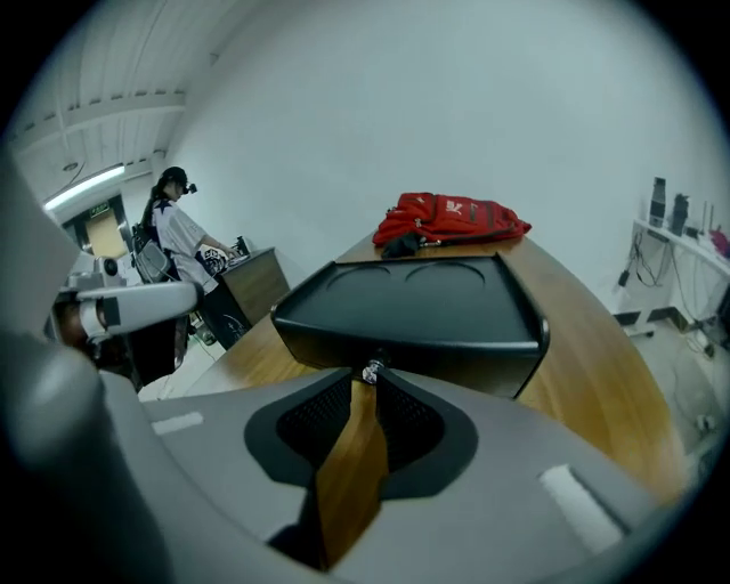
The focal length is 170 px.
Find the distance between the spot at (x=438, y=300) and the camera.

I'd say 14.3 cm.

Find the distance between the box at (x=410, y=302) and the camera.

I'd say 15.2 cm.

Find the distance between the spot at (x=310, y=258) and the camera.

I'd say 114.9 cm.

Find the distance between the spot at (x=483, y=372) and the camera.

I'd say 10.0 cm.

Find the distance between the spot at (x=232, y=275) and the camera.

I'd say 95.2 cm.

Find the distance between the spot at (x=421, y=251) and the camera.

I'd say 43.8 cm.

